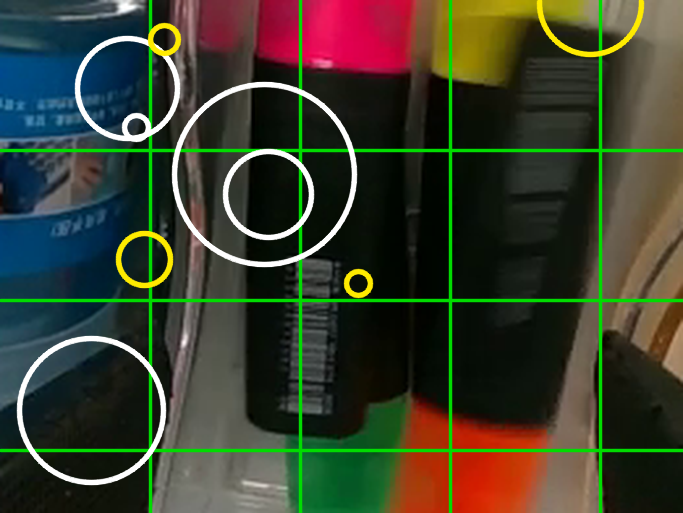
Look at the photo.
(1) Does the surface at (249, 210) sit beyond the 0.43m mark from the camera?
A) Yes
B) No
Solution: B
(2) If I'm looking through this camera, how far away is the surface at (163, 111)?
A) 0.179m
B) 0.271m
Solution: A
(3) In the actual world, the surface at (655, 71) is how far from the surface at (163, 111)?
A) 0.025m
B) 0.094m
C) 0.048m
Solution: B
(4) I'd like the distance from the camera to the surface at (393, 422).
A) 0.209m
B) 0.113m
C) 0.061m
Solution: A
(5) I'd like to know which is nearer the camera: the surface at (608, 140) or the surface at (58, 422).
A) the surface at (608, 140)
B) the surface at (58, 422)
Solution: B
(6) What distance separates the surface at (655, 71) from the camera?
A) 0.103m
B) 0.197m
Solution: B
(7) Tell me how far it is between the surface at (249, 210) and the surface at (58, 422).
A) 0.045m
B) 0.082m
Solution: B
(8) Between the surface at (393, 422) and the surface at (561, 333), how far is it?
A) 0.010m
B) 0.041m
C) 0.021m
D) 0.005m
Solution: B
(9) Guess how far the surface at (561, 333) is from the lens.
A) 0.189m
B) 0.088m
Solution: A
